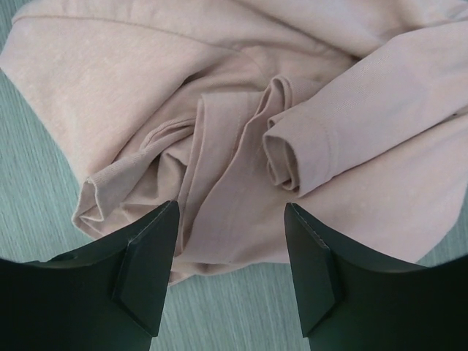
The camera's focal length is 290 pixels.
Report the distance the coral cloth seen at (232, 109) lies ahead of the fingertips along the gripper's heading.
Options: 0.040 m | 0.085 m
0.040 m
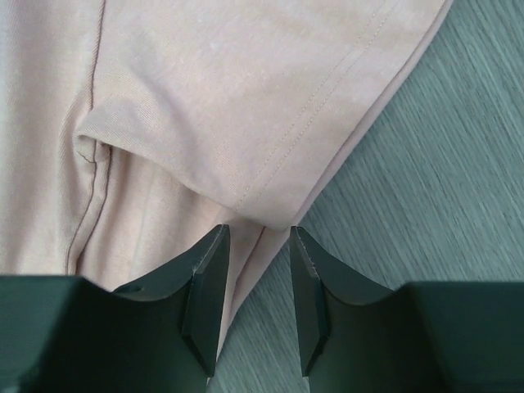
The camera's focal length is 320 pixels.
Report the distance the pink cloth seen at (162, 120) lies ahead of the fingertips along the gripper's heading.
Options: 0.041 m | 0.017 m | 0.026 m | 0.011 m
0.041 m
